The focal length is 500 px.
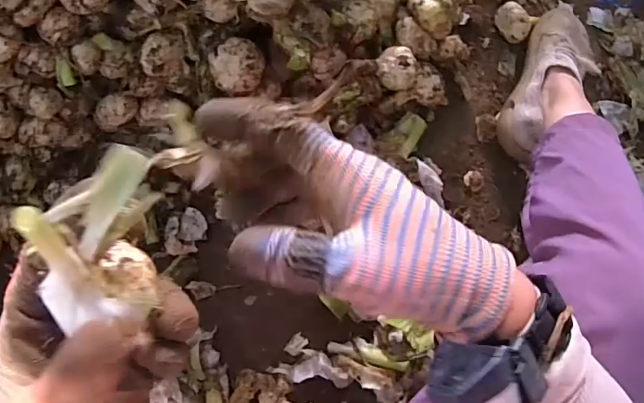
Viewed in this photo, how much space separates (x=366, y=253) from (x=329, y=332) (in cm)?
39.2

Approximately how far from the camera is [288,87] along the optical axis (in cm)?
54.9

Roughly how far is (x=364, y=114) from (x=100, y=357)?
46.7 cm

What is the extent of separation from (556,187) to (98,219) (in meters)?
0.37

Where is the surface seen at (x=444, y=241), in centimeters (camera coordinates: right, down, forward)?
(5.2, 1.6, 20.8)

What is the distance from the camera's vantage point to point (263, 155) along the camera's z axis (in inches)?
9.10

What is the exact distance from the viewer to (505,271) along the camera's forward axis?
213mm

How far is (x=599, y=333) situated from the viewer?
0.26m

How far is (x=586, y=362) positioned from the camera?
216 mm

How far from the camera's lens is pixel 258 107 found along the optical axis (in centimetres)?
22.5

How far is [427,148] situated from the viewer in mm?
611

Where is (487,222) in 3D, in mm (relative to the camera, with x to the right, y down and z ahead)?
(208, 21, 607)

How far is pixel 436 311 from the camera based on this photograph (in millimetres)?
207

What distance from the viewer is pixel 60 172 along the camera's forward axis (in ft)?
1.80

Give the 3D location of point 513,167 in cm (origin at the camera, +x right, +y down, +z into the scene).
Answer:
(24.8, -5.0, 61.7)
